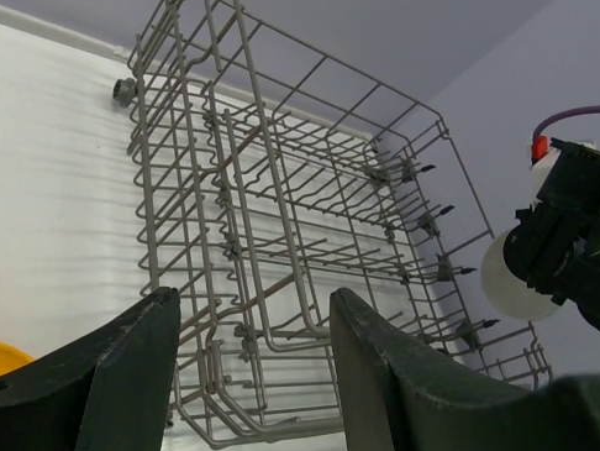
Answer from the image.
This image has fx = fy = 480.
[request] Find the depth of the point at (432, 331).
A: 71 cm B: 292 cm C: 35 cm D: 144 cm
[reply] A
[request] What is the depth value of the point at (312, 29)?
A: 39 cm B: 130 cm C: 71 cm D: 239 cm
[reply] C
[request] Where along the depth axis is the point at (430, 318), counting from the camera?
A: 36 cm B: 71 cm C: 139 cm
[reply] B
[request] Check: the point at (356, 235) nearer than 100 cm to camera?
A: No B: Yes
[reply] B
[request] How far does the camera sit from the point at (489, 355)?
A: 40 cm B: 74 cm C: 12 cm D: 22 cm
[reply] B
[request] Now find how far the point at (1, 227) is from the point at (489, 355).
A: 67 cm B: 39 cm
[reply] A
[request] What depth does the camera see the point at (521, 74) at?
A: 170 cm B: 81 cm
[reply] B
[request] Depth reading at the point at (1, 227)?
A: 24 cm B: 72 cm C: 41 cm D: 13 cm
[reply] C
